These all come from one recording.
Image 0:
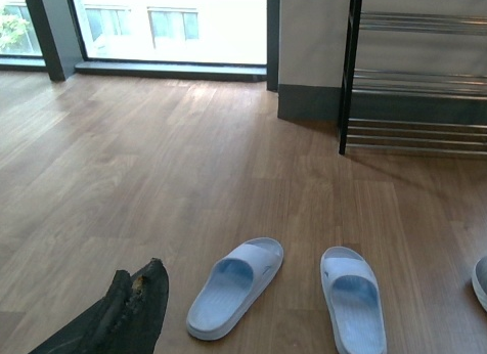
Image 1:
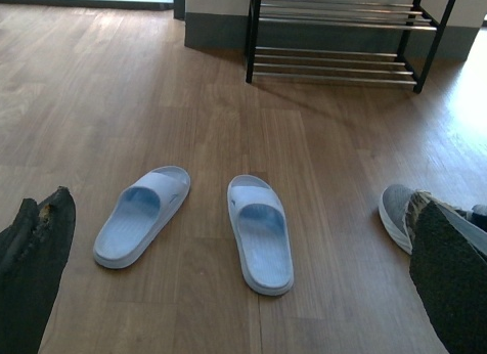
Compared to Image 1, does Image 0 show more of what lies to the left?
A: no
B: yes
B
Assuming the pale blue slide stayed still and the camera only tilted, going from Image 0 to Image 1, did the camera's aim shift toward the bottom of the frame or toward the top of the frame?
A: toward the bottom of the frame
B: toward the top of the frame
A
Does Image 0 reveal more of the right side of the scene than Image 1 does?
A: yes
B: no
B
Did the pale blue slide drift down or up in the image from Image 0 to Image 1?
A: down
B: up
B
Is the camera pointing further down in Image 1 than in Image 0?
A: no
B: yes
B
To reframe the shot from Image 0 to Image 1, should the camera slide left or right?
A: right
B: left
A
